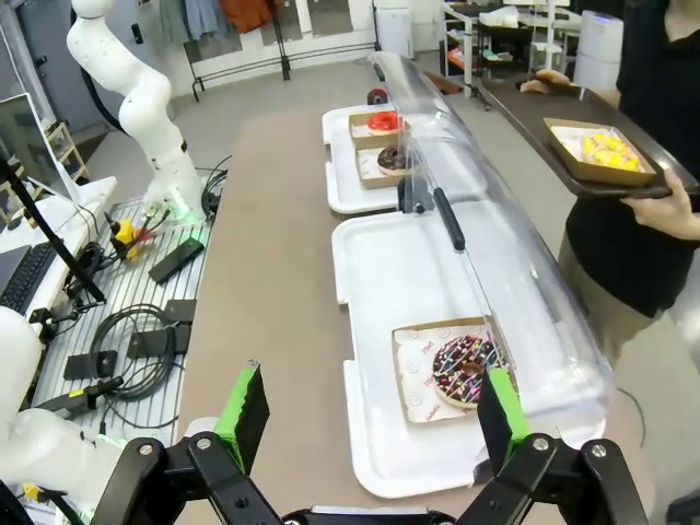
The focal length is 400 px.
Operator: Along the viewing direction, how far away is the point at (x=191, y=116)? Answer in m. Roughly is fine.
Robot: 3.50 m
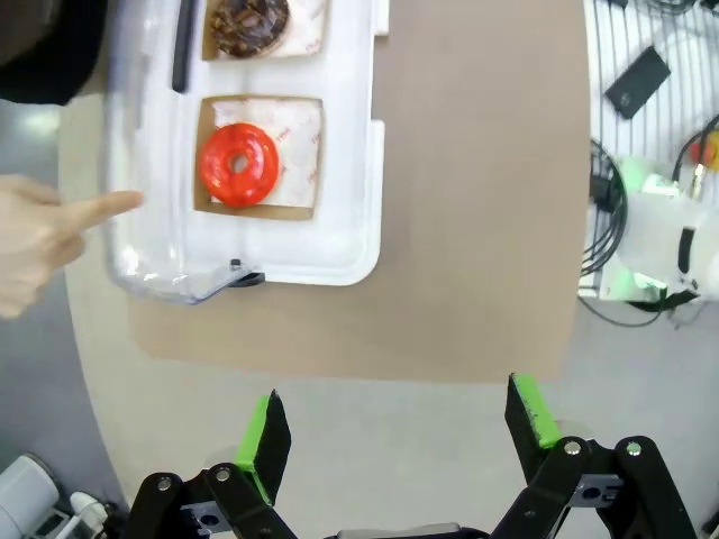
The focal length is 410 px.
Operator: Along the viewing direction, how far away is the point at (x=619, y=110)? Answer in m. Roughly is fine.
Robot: 0.54 m
